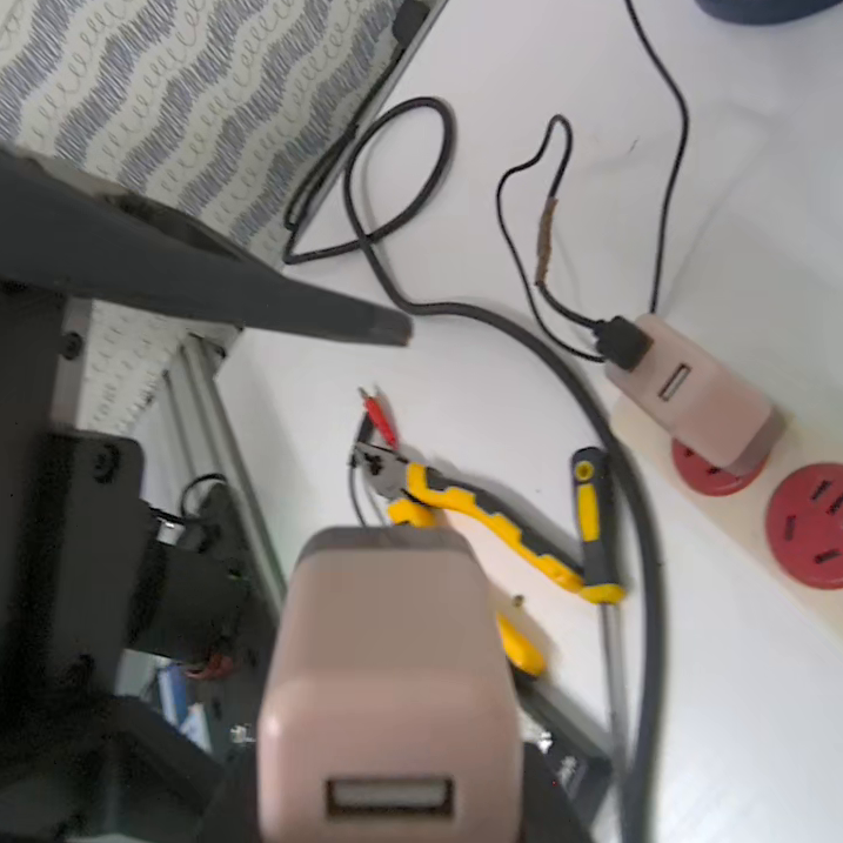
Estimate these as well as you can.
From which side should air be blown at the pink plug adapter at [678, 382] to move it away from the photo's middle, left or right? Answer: Left
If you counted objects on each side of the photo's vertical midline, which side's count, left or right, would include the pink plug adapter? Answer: Right
